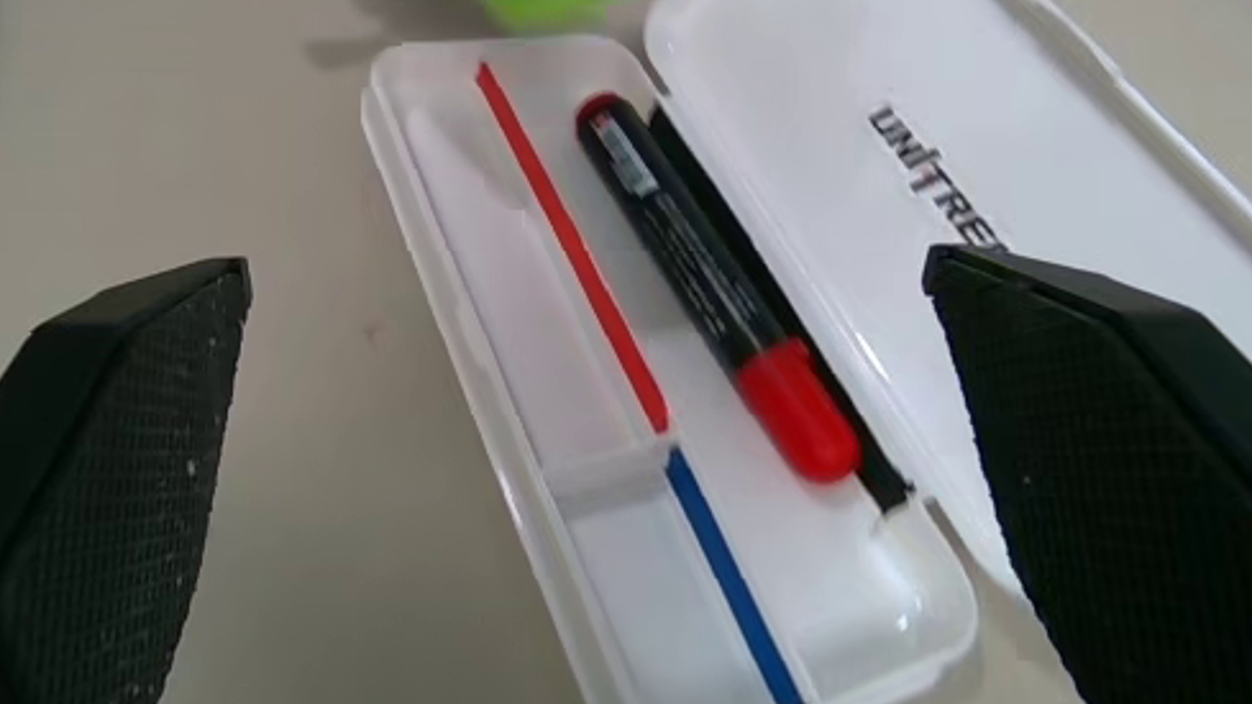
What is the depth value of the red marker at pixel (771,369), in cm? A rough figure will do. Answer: 24 cm
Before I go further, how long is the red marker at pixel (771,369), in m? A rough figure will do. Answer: 0.12 m
